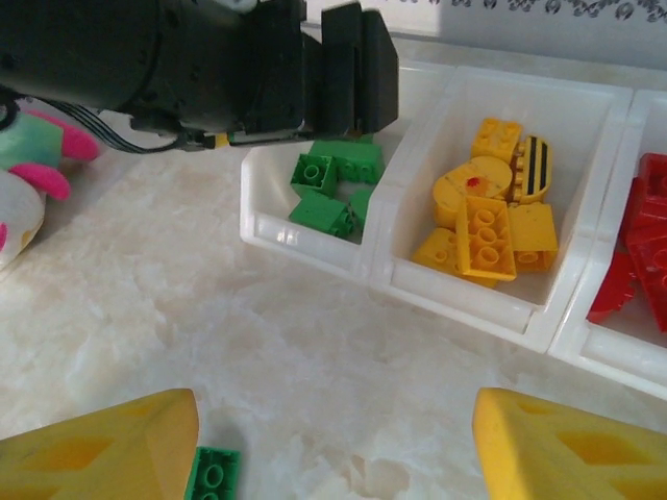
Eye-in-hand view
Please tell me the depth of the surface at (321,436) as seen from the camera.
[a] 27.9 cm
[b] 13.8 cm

a

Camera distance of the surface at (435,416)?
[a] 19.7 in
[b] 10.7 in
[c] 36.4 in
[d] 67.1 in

b

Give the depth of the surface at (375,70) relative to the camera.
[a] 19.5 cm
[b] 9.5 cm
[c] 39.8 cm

a

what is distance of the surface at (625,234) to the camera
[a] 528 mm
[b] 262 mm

b

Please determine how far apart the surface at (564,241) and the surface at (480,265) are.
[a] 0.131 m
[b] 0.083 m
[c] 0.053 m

c

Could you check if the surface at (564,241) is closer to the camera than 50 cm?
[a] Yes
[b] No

a

